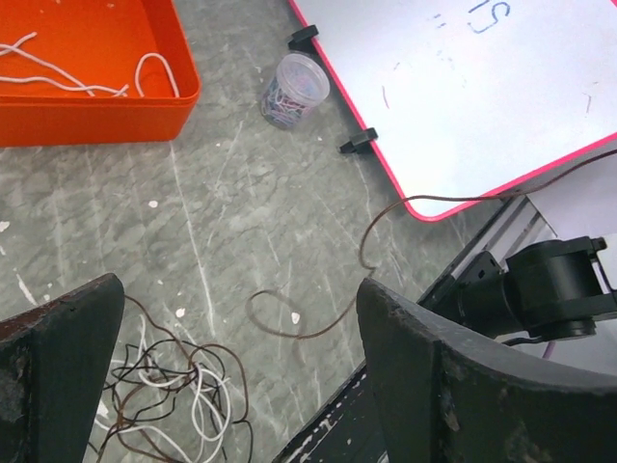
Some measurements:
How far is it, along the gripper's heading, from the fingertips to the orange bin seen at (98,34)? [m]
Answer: Approximately 0.312 meters.
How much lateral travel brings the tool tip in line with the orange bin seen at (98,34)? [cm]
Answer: Maybe 14.6 centimeters to the left.
